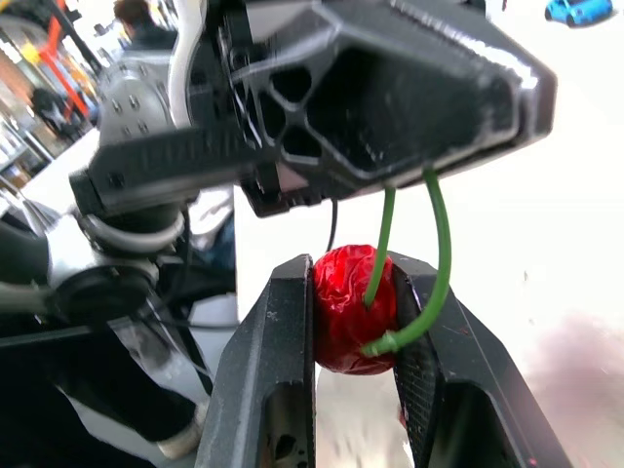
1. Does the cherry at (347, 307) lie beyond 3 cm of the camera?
Yep
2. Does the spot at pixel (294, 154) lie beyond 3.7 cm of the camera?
Yep
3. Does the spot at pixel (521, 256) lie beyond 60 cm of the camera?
Nope
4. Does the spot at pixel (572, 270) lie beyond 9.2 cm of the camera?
Yep
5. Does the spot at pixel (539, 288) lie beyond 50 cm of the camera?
Nope
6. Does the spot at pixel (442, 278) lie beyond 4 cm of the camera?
Yep
